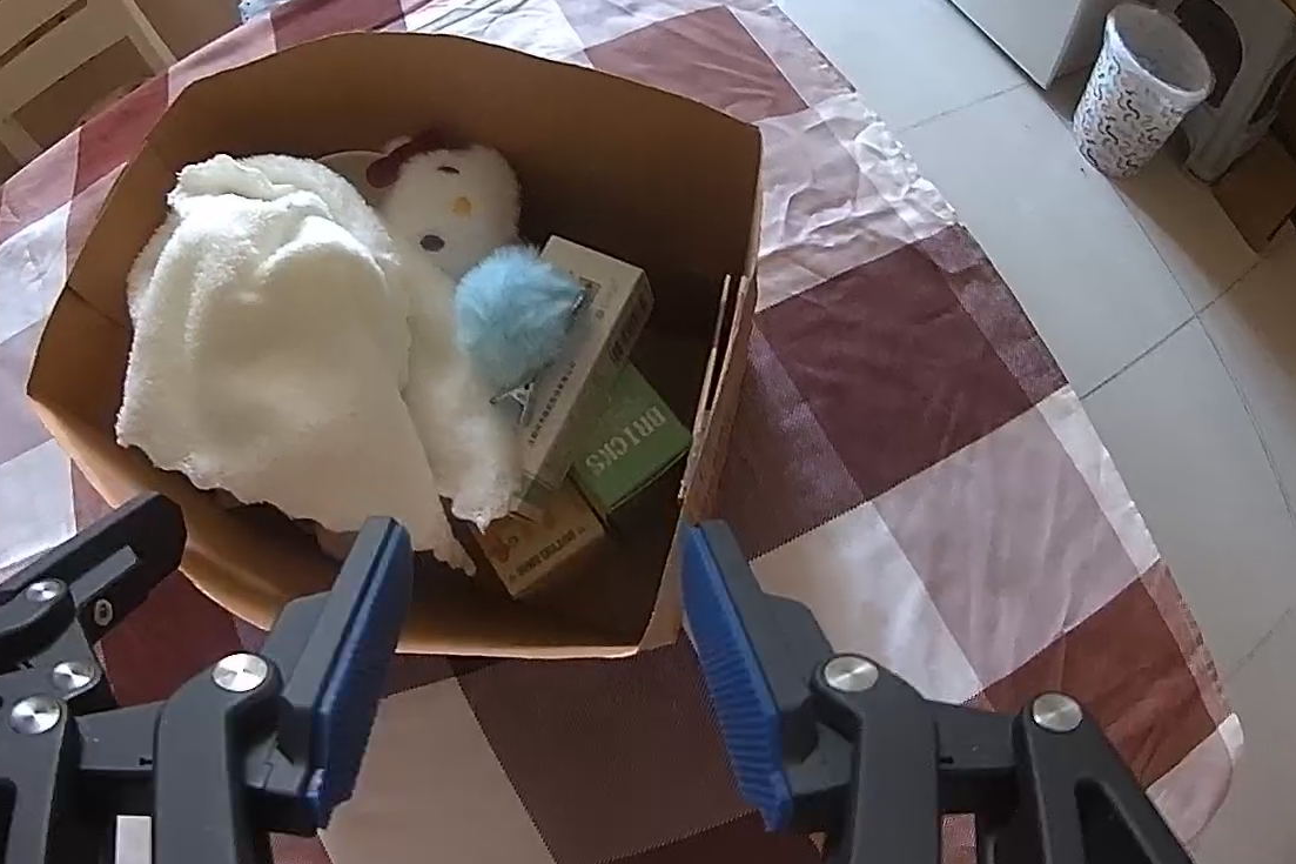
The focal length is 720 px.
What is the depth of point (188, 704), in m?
0.070
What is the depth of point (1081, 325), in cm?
98.4
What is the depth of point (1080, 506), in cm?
27.0
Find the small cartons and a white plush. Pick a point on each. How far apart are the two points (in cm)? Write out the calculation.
Small cartons: pixel (617, 436), depth ≈ 25.3 cm
White plush: pixel (458, 207), depth ≈ 25.4 cm
Offset in the image plane ≈ 9.9 cm
Depth offset = 25.4 − 25.3 = 0.1 cm
Total distance = √(offset in the image plane² + depth offset²) = √(9.9² + 0.1²) = 9.9 cm
